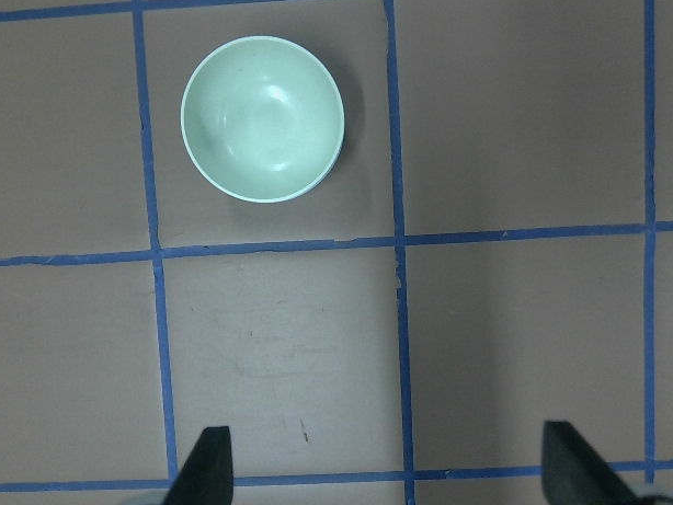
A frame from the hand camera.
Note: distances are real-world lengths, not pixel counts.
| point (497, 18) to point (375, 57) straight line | 0.12 meters |
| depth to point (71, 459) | 0.53 meters |
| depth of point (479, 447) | 0.51 meters |
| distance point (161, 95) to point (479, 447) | 0.47 meters |
